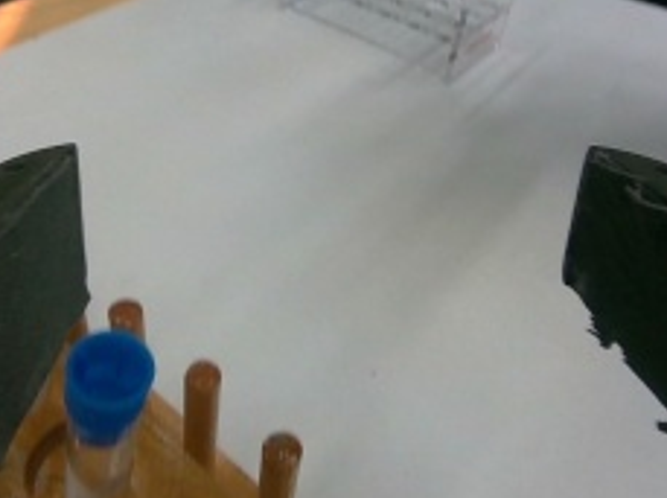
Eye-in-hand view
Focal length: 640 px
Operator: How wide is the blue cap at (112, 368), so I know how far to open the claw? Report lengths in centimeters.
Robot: Looks like 1.4 centimeters.
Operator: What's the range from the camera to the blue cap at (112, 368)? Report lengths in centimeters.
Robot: Its depth is about 11.8 centimeters.
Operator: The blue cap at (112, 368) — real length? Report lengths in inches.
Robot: 0.8 inches or so.
